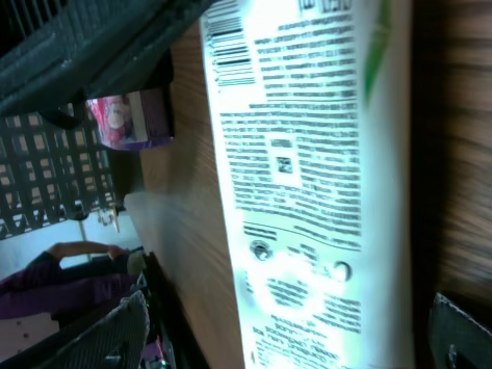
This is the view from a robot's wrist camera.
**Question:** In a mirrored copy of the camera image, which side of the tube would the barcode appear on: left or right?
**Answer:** right

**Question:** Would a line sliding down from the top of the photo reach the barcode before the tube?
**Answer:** yes

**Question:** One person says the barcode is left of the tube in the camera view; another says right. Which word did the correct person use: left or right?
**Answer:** left

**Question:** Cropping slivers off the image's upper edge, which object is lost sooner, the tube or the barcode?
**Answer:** the barcode

